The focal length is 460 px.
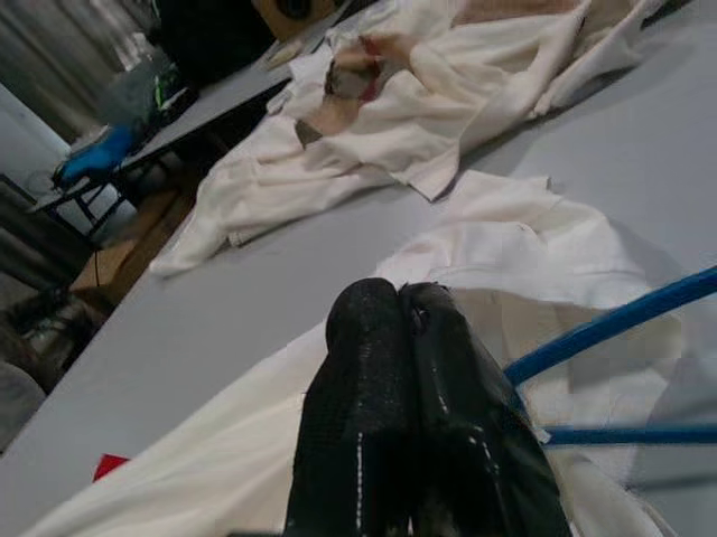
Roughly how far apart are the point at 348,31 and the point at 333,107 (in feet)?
1.649

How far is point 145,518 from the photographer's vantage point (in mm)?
222

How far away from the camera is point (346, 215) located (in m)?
0.413

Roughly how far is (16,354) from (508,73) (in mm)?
1119

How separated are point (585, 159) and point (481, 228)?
105 millimetres

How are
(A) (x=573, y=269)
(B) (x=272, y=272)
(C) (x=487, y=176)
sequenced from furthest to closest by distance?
(B) (x=272, y=272), (C) (x=487, y=176), (A) (x=573, y=269)

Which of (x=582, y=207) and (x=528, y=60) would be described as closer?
(x=582, y=207)

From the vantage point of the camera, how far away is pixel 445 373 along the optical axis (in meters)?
0.064

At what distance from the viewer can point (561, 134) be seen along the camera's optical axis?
1.083ft

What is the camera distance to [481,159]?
14.26 inches

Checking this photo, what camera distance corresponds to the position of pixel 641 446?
6.83 inches

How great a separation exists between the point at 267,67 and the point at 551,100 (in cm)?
84.3

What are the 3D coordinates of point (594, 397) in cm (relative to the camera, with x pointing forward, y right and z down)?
(19.1, 10.0, 5.3)

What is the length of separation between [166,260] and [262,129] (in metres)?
0.227

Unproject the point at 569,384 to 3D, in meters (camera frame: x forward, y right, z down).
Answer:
(0.198, 0.093, 0.049)

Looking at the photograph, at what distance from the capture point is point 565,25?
344mm

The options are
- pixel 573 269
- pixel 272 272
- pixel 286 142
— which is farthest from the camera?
pixel 286 142

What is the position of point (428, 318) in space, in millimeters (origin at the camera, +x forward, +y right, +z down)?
(76, 12, 8)

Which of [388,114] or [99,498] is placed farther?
[388,114]

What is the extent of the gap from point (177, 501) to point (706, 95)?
15.37 inches

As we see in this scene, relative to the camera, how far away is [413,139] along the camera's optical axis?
15.21 inches

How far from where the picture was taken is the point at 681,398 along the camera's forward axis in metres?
0.177

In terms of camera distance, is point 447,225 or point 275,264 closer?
point 447,225
